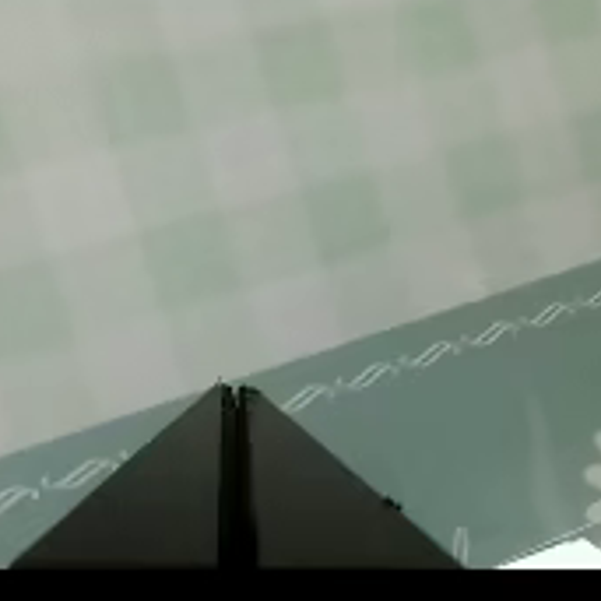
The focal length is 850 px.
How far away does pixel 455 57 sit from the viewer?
0.41 metres

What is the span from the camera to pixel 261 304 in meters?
0.38

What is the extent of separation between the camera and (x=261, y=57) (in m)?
0.38

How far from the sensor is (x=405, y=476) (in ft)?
1.32

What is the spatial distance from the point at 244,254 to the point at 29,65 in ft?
0.39

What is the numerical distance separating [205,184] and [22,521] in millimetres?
161

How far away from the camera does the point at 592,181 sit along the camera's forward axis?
1.437 ft

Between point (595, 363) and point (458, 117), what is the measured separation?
0.477 feet

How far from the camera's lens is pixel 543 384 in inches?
16.95

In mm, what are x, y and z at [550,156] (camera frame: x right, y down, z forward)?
(124, -72, 428)

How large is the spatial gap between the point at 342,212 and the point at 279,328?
0.06 metres

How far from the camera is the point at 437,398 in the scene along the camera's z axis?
16.12 inches

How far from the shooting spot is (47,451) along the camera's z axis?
345 millimetres

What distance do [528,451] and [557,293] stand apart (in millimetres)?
80

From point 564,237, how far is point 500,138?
0.201 feet

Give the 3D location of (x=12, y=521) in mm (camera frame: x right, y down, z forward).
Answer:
(-118, 91, 340)

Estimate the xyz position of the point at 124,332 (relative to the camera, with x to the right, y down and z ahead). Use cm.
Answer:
(-7.5, 1.4, 35.6)

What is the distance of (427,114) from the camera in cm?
40.3
